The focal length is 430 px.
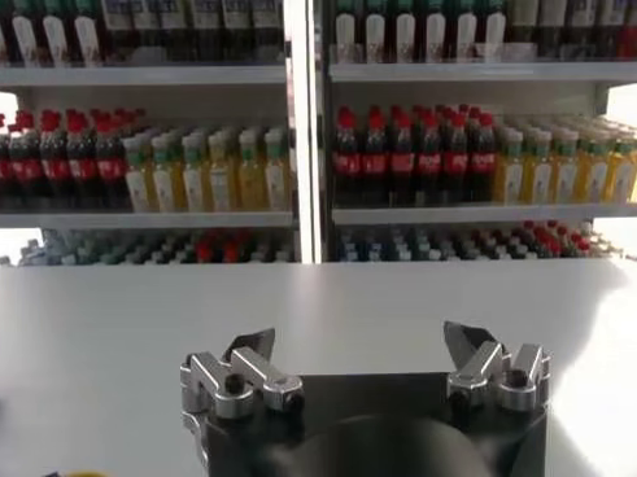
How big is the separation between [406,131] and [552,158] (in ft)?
1.272

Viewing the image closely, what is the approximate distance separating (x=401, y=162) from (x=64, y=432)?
36.70 inches

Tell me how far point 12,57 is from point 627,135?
1.564m

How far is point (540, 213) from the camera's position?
108.5cm

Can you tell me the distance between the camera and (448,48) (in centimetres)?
105.7

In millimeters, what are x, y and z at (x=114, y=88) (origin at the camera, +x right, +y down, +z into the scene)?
(-644, -476, 1420)

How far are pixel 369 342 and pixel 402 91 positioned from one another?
3.695ft

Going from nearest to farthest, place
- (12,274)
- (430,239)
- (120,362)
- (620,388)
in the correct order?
(620,388), (120,362), (12,274), (430,239)

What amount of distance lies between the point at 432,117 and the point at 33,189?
1058mm

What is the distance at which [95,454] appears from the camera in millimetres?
305

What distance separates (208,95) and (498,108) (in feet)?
3.103

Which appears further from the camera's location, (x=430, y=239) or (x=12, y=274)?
(x=430, y=239)

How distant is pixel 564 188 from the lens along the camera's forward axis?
108.5cm

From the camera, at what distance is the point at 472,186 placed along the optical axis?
43.79 inches

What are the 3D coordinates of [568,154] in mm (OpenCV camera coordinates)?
(646, -216, 1060)

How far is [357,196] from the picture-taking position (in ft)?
3.727

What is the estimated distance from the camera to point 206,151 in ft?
3.816

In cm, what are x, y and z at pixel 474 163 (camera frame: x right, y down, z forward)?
(40.4, -19.3, 108.6)

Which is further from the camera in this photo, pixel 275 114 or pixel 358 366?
pixel 275 114

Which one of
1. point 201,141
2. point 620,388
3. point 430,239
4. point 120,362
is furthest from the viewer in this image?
point 430,239

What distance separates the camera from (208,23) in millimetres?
1064

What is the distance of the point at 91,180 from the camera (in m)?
1.163
